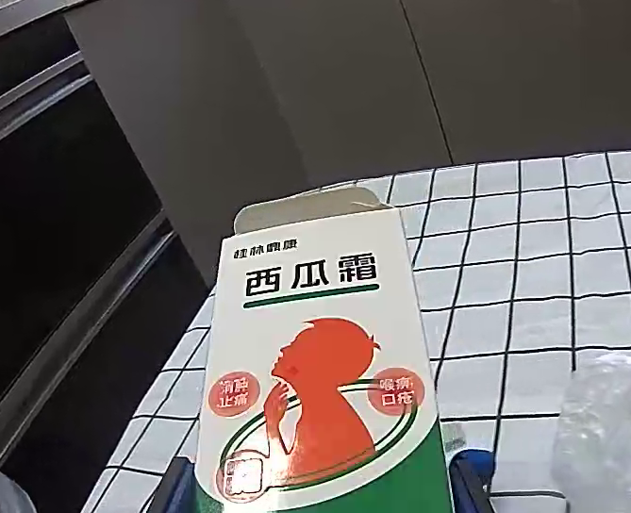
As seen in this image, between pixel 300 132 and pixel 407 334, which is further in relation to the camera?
pixel 300 132

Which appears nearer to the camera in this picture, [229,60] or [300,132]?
[229,60]

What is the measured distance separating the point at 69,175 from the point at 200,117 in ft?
1.150

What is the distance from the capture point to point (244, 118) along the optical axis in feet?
3.899

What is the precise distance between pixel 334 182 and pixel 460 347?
3.565 ft

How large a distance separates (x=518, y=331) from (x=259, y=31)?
1.079 meters

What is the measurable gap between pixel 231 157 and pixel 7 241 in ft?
1.813

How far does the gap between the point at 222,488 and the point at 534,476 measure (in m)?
0.187

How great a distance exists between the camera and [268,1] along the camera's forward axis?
3.850 feet

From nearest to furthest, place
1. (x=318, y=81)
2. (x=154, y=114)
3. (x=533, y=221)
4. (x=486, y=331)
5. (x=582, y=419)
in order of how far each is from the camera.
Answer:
(x=582, y=419), (x=486, y=331), (x=533, y=221), (x=154, y=114), (x=318, y=81)

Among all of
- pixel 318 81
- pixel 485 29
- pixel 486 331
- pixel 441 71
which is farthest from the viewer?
pixel 318 81

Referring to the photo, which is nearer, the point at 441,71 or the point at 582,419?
the point at 582,419

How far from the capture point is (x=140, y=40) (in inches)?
36.07

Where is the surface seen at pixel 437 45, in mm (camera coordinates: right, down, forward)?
(245, -440, 1124)

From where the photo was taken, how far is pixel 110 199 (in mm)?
825

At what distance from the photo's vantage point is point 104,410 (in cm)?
75.0

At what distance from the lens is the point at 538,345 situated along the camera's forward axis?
0.309 metres

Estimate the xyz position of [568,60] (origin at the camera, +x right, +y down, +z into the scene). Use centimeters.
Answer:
(49.7, -40.7, 103.9)

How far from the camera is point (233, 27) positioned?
1.191m

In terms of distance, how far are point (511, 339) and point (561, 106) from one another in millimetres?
946

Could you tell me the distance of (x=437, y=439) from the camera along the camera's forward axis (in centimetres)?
10.5

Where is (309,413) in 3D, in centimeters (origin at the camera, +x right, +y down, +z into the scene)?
(-0.1, 3.1, 11.4)

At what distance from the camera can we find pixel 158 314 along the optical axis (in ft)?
2.900
